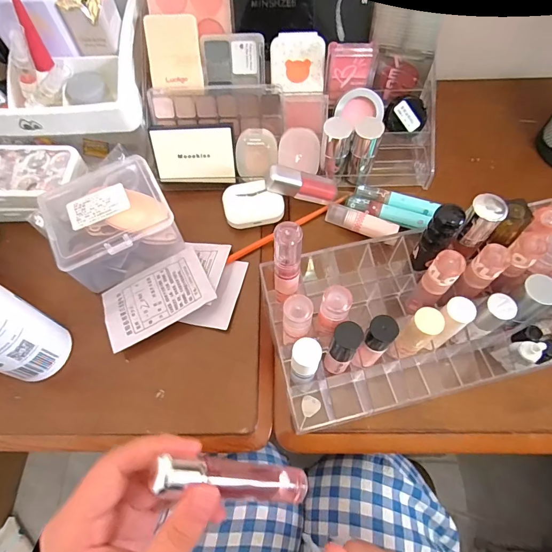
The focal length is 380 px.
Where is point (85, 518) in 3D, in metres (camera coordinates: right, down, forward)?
(-0.089, 0.113, 0.177)

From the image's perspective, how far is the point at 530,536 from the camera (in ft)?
2.15

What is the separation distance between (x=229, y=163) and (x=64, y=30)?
0.587 ft

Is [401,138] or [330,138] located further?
[401,138]

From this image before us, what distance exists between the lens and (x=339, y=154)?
36.0 cm

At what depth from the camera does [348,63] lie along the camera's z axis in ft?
1.15

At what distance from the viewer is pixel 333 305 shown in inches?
9.97

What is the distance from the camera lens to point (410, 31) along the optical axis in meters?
0.34

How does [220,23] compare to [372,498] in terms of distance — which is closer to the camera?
[372,498]

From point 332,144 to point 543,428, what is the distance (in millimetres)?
290

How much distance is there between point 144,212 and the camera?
32.5 cm

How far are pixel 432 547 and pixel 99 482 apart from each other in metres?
0.28

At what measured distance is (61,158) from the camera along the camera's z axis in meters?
0.38

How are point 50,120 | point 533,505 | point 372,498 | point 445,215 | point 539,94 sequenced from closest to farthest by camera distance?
point 445,215 → point 372,498 → point 50,120 → point 539,94 → point 533,505

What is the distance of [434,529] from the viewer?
329 millimetres

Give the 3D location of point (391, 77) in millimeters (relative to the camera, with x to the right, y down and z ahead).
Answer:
(111, -190, 364)

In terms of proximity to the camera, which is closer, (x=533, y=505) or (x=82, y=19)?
(x=82, y=19)

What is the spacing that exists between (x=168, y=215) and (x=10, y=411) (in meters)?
0.20

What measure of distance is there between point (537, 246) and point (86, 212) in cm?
34.7

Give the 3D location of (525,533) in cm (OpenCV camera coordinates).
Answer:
(43.3, 44.8, 66.0)

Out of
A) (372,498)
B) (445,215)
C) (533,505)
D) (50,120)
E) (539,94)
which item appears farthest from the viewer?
(533,505)

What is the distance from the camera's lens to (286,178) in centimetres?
35.1

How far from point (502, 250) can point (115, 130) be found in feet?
1.15
